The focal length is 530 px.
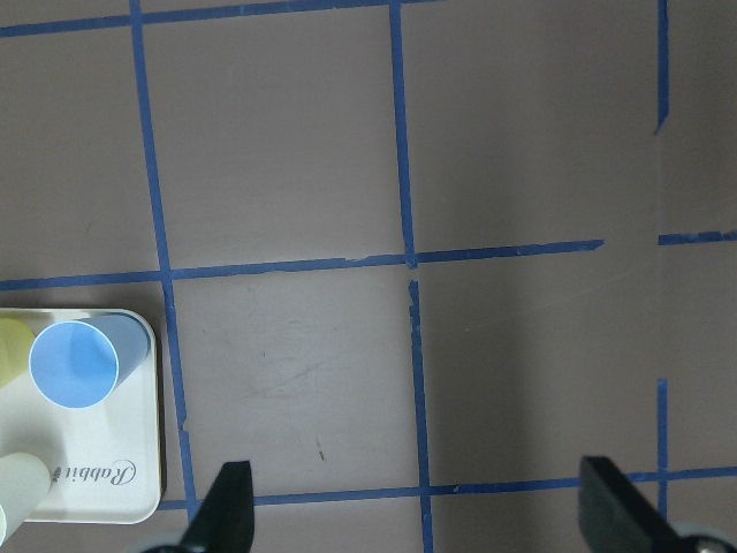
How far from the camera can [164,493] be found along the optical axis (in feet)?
1.816

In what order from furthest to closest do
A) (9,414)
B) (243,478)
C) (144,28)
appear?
(9,414)
(144,28)
(243,478)

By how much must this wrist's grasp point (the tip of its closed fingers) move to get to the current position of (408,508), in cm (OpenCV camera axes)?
(2.5, 18.0, 39.1)

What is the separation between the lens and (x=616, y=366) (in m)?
0.531

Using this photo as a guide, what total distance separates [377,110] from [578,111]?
189mm

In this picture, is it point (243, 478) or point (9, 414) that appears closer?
point (243, 478)

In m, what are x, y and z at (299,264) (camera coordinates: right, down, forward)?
(-0.070, -0.014, 0.523)

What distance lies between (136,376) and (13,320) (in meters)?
0.128

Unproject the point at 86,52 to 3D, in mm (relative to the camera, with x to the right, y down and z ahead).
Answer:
(-267, -213, 500)

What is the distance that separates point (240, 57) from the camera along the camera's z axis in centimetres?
49.9

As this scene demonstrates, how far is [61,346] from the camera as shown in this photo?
483 millimetres

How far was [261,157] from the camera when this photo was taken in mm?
510

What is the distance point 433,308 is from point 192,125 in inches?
11.42

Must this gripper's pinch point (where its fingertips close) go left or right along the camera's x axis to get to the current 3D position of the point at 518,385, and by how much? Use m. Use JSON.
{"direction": "right", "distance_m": 0.135}

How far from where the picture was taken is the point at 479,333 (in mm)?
528

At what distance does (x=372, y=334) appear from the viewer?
530 mm

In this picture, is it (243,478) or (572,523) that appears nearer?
(243,478)

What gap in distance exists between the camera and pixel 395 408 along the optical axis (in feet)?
1.768

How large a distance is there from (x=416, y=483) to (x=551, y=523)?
0.146m

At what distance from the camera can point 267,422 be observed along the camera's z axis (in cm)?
54.3

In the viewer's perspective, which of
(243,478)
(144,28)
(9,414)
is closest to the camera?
(243,478)

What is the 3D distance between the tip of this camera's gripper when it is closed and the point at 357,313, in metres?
0.369

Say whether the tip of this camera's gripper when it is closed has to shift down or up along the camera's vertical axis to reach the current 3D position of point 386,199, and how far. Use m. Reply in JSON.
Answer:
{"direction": "up", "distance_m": 0.133}

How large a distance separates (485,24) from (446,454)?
0.418 metres

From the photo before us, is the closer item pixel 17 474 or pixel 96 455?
pixel 17 474

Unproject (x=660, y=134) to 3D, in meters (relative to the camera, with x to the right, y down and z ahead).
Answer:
(0.272, -0.136, 0.502)

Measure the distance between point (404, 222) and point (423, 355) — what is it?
0.435ft
